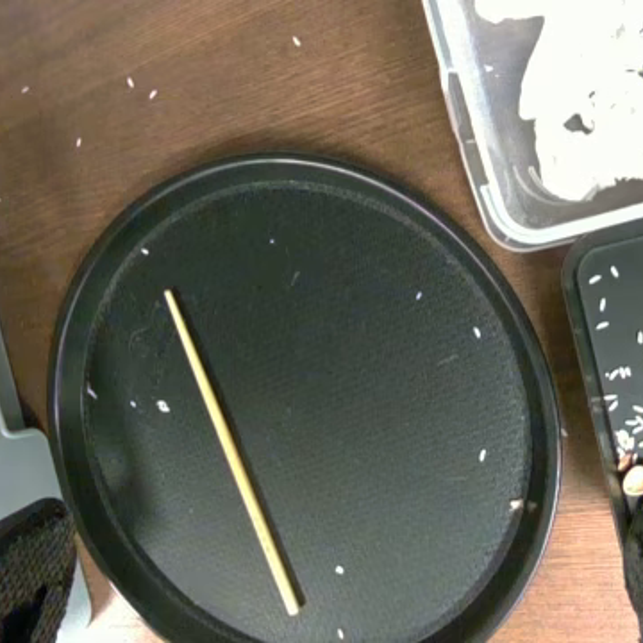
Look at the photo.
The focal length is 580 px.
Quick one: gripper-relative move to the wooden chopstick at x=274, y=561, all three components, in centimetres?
left 5.2 cm, down 25.0 cm, forward 22.5 cm

